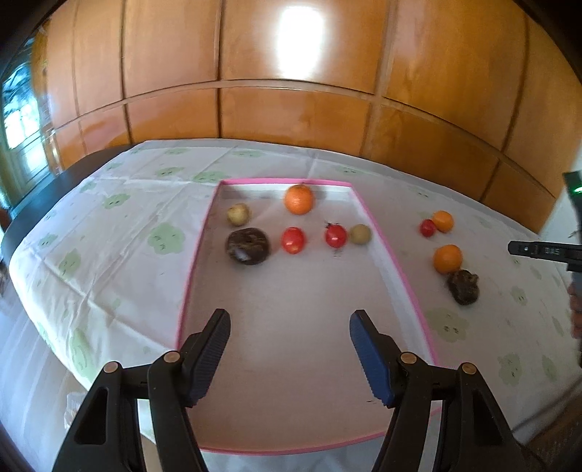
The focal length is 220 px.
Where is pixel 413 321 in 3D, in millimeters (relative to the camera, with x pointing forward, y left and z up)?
(165, -107, -59)

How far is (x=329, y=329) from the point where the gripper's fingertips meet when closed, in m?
0.066

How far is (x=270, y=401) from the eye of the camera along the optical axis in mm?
133

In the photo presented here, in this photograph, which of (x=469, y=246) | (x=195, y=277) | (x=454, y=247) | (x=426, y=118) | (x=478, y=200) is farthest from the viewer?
(x=478, y=200)

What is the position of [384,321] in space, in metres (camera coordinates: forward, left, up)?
(0.185, -0.087, -0.063)

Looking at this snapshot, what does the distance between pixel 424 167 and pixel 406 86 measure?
0.211m

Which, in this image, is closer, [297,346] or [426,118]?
[297,346]

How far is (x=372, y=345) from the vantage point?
81 millimetres

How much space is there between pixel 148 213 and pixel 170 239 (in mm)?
84

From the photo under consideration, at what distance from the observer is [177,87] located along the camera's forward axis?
42.6cm

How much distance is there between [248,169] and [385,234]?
0.253 m

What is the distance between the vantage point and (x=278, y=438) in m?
0.113

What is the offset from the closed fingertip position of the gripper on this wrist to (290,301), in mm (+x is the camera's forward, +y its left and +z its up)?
(64, -1, -8)

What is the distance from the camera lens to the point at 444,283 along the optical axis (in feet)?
0.759

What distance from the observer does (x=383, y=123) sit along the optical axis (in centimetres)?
42.0

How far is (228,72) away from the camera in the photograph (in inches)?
15.56

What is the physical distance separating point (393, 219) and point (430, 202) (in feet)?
0.476

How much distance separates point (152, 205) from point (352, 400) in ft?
1.145

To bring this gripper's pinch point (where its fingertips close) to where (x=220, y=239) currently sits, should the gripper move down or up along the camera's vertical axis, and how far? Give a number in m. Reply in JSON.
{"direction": "up", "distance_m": 0.050}

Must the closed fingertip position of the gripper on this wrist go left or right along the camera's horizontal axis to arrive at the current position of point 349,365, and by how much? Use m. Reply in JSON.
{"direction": "right", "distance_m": 0.048}

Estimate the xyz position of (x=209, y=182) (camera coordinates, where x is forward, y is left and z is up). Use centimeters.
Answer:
(33.5, 13.0, 11.7)

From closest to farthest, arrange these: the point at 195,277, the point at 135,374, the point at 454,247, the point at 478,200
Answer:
the point at 135,374 → the point at 195,277 → the point at 454,247 → the point at 478,200

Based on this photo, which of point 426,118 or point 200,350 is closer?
point 200,350

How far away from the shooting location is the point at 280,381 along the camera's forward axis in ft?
0.474

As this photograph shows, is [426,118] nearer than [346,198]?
No

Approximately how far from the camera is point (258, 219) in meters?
0.271

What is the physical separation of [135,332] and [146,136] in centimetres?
68.5
